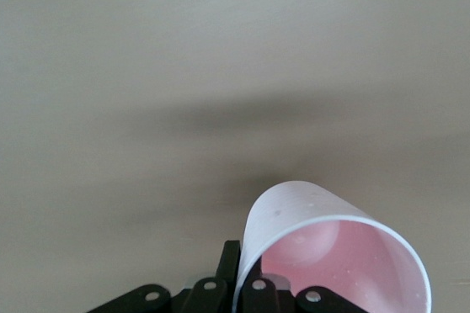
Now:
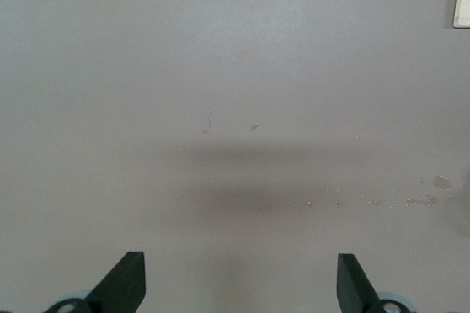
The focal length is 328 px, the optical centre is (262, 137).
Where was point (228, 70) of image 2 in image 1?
[253, 87]
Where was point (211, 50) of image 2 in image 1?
[216, 55]
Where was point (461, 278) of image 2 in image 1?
out of view
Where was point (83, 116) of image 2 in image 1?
[0, 210]
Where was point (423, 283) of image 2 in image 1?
out of view
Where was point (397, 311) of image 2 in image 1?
on the gripper
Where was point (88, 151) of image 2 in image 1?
[25, 266]
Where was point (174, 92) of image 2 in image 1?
[158, 144]
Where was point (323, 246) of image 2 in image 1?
out of view
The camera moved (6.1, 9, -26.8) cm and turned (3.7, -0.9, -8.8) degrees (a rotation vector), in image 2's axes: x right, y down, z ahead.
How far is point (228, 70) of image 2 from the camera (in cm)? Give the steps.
Match in image 1: (253, 87)
Lens distortion: small
Corrected for the turn = (253, 87) rotated by (-3.7, 0.9, 8.8) degrees = (264, 108)
Shift in y = 108 - 70 = 38 px
Pixels from centre = 108 - 137 = -29 px
Depth = (focal length × move down - pixels from centre × move ahead) / shift = (328 × 9 - (-29) × (-26.8)) / 38 = (2952 - 777.2) / 38 = 2174.8 / 38 = 57.2 cm
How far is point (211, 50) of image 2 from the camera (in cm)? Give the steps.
Match in image 1: (216, 55)
Lens distortion: small
Corrected for the turn = (216, 55) rotated by (-3.7, 0.9, 8.8) degrees = (233, 72)
Shift in x = 233 - 211 = 22 px
Pixels from centre = 233 - 262 = -29 px
Depth = (focal length × move right - pixels from centre × move ahead) / shift = (328 × 6.1 - (-29) × (-26.8)) / 22 = (2000.8 - 777.2) / 22 = 1223.6 / 22 = 55.6 cm
